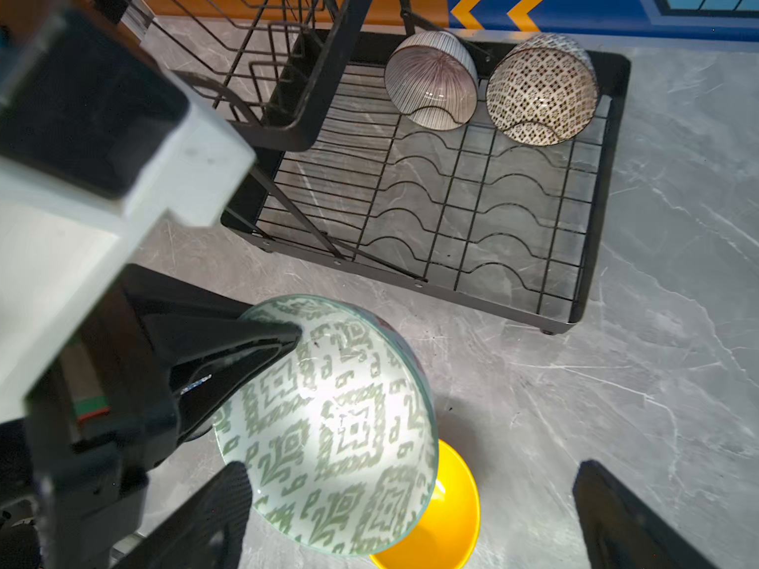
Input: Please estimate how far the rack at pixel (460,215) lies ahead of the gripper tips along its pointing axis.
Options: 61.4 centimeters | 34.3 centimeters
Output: 34.3 centimeters
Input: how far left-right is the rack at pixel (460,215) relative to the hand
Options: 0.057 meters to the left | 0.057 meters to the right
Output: 0.057 meters to the right
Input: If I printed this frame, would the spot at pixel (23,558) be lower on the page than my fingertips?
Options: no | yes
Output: yes
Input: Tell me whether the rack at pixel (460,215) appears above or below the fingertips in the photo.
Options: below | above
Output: above
